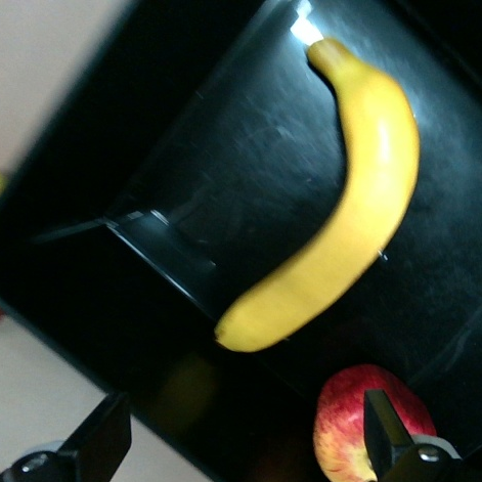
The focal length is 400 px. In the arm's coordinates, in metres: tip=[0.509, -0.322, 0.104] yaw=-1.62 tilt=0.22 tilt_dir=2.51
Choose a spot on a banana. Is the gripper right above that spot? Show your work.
Banana: at (379, 125)
Where the gripper would land: (272, 320)
Gap right in the image ≈ 0.058 m
Gap up in the image ≈ 0.110 m
Image right, in the arm's axes = (cos(yaw), sin(yaw)) = (cos(-1.62), sin(-1.62)) = (-0.049, -0.999)
Image up, in the arm's axes = (-sin(yaw), cos(yaw)) = (0.999, -0.049)
Move = gap right × image right + gap up × image up = 0.058 × (-0.049, -0.999) + 0.110 × (0.999, -0.049) = (0.107, -0.063) m
New position = tip + move = (0.509, -0.322) + (0.107, -0.063) = (0.616, -0.385) m
Length of the move = √(0.107² + (-0.063)²) = 0.124 m
Lined up (within 0.02 m)? 0.124 ≥ 0.02, so no
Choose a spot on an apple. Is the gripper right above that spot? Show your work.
Apple: at (338, 439)
Where the gripper would land: (272, 320)
Gap right in the image ≈ 0.040 m
Gap up in the image ≈ -0.061 m
Image right, in the arm's axes = (cos(yaw), sin(yaw)) = (cos(-1.62), sin(-1.62)) = (-0.049, -0.999)
Image up, in the arm's axes = (-sin(yaw), cos(yaw)) = (0.999, -0.049)
Move = gap right × image right + gap up × image up = 0.040 × (-0.049, -0.999) + (-0.061) × (0.999, -0.049) = (-0.063, -0.037) m
New position = tip + move = (0.509, -0.322) + (-0.063, -0.037) = (0.446, -0.359) m
Length of the move = √((-0.063)² + (-0.037)²) = 0.073 m
Lined up (within 0.02 m)? 0.073 ≥ 0.02, so no
